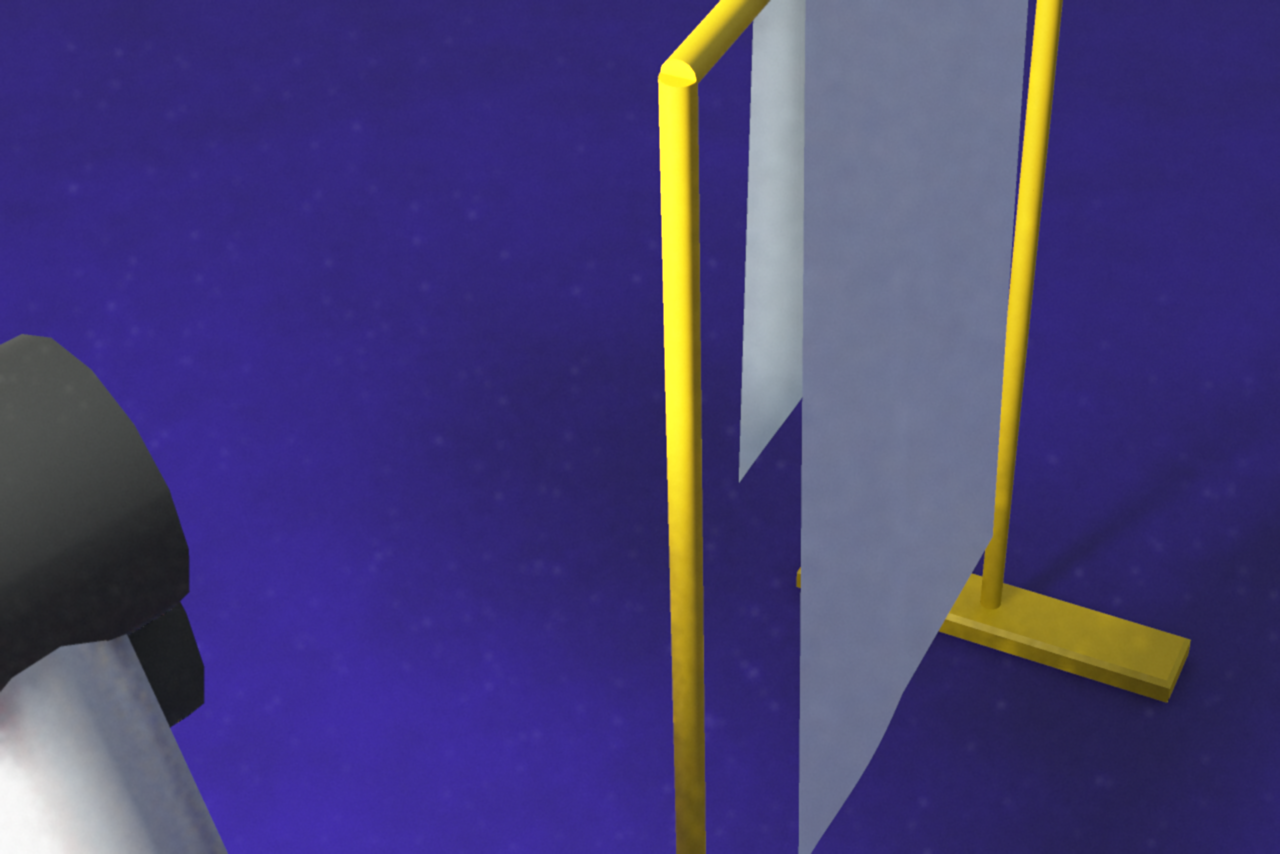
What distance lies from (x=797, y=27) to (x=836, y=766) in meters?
0.27

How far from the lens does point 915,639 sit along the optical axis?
2.643 ft

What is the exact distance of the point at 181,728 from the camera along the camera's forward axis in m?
0.94

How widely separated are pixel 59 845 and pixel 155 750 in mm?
27

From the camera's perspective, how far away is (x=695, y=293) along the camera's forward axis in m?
0.54

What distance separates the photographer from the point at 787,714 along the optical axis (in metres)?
0.94

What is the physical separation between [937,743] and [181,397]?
1.315 ft

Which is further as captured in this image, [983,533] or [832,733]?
[983,533]

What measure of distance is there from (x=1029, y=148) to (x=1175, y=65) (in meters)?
0.52

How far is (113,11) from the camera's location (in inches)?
54.40

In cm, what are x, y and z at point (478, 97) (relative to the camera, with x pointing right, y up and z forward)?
(-8.9, 18.2, 129.9)

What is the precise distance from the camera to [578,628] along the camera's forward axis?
97.9 cm

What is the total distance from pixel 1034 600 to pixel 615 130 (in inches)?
16.49

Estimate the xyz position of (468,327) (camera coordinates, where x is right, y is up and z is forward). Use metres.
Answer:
(-0.083, 0.048, 1.139)

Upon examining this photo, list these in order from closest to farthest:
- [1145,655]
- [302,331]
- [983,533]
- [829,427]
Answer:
[829,427]
[983,533]
[1145,655]
[302,331]

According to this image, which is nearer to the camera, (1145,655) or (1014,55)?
(1014,55)

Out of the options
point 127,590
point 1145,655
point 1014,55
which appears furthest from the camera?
point 1145,655

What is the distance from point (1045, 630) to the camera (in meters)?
0.95

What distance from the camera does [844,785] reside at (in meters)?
0.77

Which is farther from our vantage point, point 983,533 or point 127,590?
point 983,533

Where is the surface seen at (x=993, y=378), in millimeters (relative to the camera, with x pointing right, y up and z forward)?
(121, 17, 809)

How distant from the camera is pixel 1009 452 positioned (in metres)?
0.91

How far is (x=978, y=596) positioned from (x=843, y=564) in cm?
28.3
